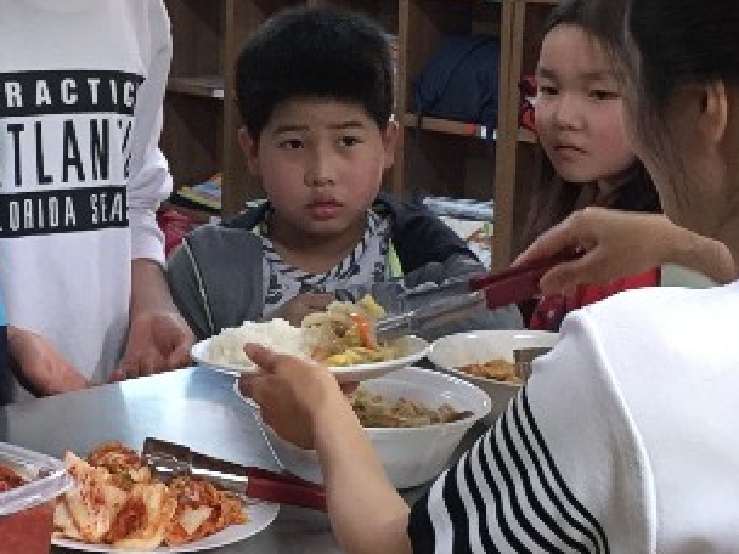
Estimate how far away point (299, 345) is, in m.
1.553
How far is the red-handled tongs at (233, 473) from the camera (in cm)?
134.3
